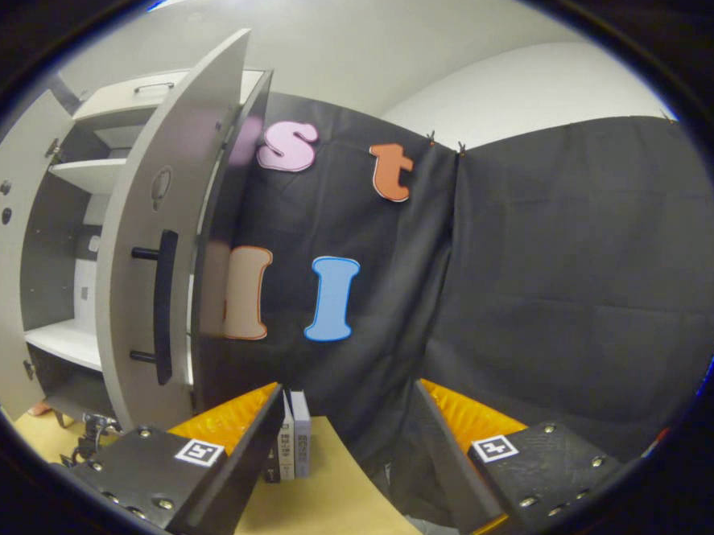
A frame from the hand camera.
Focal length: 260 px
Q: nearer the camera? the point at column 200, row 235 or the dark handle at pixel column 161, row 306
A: dark handle at pixel column 161, row 306
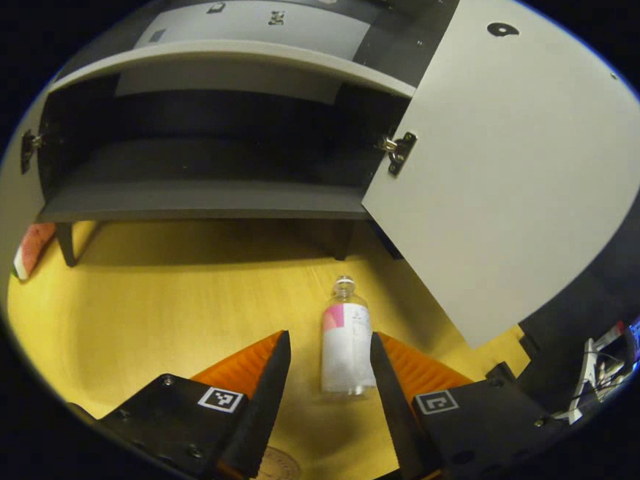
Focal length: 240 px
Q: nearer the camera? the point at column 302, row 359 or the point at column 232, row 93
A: point at column 302, row 359
